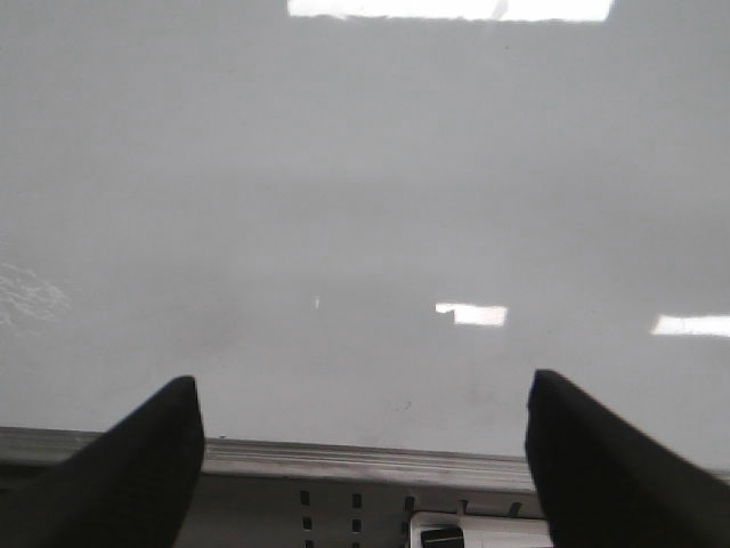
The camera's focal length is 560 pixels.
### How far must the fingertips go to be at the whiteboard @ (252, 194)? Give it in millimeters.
It measures 214 millimeters.

